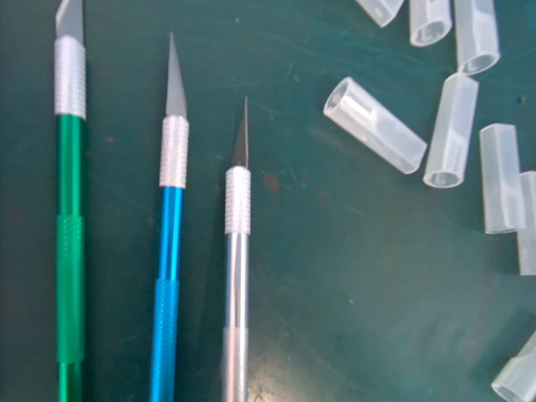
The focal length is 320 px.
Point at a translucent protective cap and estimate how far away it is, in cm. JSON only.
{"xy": [352, 109], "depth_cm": 10.6}
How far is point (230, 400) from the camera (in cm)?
9.0
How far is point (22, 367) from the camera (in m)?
0.094
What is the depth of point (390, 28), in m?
0.119
